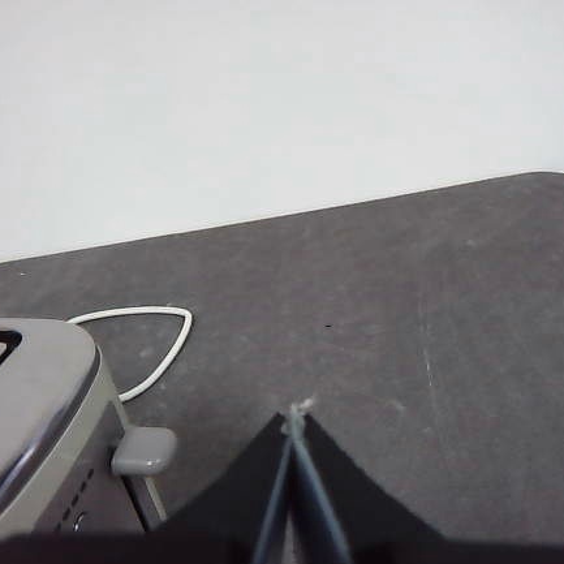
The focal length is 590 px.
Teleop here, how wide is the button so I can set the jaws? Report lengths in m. approximately 0.031 m
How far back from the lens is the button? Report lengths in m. approximately 0.295 m
